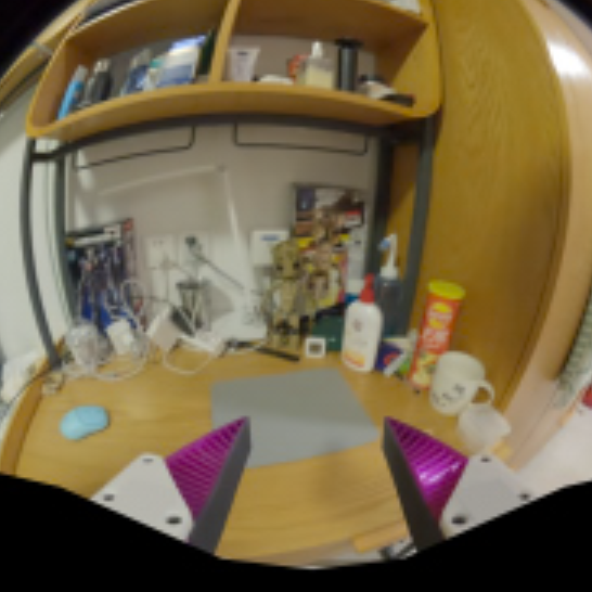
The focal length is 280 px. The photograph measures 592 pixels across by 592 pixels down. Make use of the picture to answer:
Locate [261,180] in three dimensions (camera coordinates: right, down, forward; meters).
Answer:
(-0.088, -0.291, 0.674)

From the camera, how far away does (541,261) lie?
0.981ft

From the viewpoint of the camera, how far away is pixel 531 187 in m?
0.292

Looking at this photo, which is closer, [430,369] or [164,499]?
[164,499]

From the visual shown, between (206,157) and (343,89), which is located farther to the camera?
(206,157)

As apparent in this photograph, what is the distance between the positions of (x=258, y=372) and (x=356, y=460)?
0.913 ft

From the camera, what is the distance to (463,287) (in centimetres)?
48.1

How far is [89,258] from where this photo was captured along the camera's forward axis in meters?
0.557

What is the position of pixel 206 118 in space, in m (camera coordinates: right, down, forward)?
(-0.185, -0.359, 0.471)

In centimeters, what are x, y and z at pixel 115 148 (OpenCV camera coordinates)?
(-46.6, -38.3, 53.6)

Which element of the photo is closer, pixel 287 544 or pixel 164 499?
pixel 164 499

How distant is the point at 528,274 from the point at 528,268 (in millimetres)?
10

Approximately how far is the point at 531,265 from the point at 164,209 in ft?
2.559

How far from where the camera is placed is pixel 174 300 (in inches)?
28.80

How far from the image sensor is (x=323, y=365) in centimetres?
59.7

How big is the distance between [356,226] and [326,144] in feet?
0.762

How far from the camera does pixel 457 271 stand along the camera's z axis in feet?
1.628

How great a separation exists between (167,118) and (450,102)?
57.4 centimetres

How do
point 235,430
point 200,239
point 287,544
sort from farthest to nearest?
1. point 200,239
2. point 287,544
3. point 235,430

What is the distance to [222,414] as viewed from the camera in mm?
450

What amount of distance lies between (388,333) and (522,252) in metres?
0.410

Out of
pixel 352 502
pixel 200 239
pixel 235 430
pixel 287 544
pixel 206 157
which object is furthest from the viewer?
pixel 200 239

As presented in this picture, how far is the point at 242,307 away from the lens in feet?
2.577
